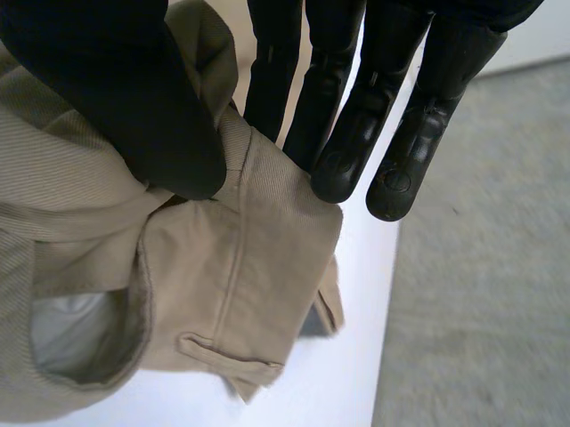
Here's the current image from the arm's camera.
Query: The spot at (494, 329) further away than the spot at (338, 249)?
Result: yes
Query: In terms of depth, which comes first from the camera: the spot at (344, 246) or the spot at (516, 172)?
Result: the spot at (344, 246)
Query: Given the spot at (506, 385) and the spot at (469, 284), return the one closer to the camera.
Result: the spot at (506, 385)
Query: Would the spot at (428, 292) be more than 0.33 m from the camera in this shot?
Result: yes
